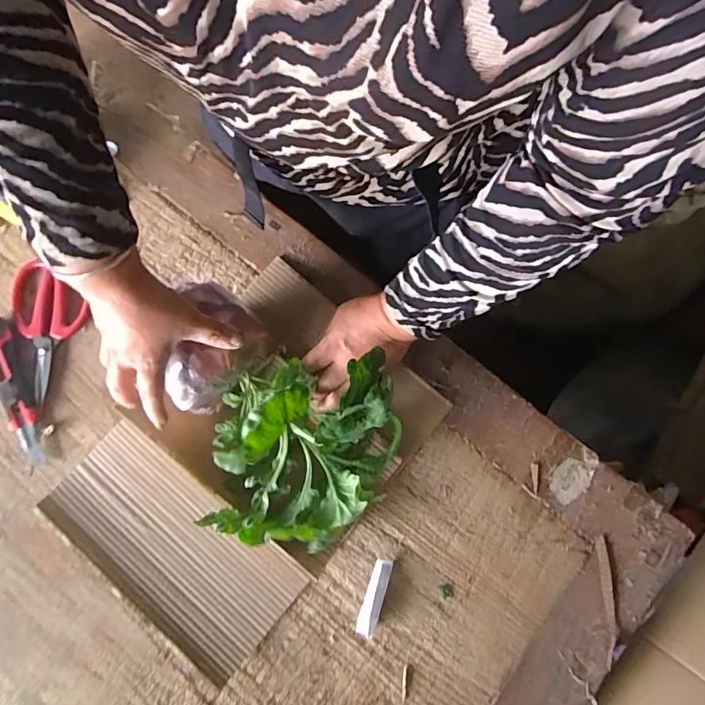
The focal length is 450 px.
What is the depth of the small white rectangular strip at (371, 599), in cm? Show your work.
Edges: (386, 560), (362, 637)
Real size ≈ 9.0 cm
Apparent size = √((386 − 362)² + (637 − 560)²) = 81 px
Depth = focal length × real size ÷ apparent size = 450 × 9.0 ÷ 81 = 50.0 cm
